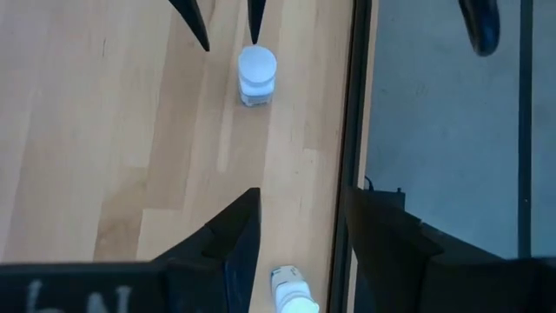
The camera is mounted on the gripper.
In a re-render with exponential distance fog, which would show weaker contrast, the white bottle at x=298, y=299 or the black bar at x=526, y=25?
the black bar
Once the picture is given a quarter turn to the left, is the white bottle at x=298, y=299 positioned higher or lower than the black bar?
lower
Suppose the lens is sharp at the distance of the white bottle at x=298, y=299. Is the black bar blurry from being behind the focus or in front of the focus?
behind the focus
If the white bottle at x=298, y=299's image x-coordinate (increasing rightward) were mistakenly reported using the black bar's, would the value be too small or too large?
too large
